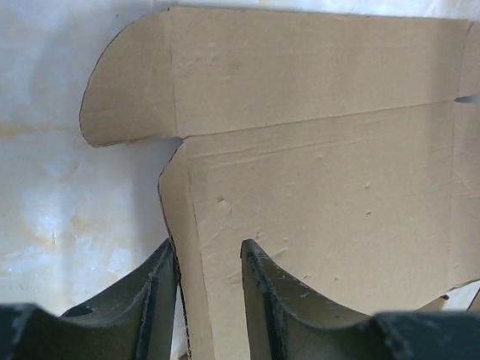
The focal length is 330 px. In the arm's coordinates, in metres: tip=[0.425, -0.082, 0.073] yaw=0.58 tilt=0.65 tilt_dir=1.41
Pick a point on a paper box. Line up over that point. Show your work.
Paper box: pixel (329, 149)
Where the gripper would land: (179, 213)
Gap right in the picture ≈ 0.109 m
Gap up in the picture ≈ 0.022 m
Picture right, in the arm's axes = (cos(yaw), sin(yaw)) = (cos(0.58), sin(0.58)) = (0.836, 0.548)
Picture up, in the arm's axes = (-sin(yaw), cos(yaw)) = (-0.548, 0.836)
Move = gap right * picture right + gap up * picture up = 0.109 * (0.836, 0.548) + 0.022 * (-0.548, 0.836) = (0.079, 0.078) m
New position = tip + move = (0.425, -0.082) + (0.079, 0.078) = (0.504, -0.004) m
Distance to move = sqrt(0.079^2 + 0.078^2) = 0.111 m
Lined up before the move (within 0.02 m)? 0.111 >= 0.02, so no
